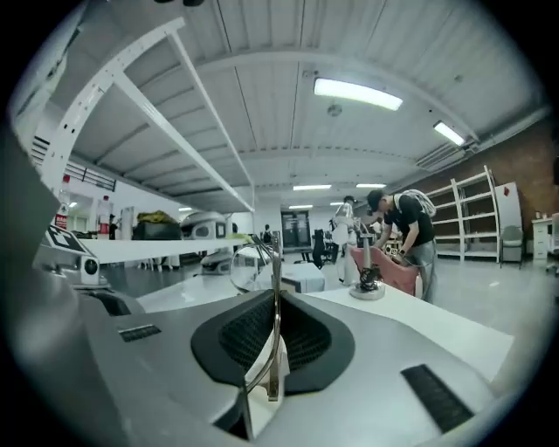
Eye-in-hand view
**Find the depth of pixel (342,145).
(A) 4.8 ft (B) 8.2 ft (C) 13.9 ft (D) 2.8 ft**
(B)

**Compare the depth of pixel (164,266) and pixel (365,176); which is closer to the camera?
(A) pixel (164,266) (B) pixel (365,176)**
(A)

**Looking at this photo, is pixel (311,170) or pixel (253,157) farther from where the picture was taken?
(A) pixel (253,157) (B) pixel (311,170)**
(B)

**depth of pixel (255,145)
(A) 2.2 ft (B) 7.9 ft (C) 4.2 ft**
(B)

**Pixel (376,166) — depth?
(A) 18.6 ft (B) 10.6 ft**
(B)

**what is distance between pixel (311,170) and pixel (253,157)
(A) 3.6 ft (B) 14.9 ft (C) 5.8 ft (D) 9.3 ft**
(C)

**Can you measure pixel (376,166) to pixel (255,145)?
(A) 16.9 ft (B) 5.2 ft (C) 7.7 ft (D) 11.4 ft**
(D)

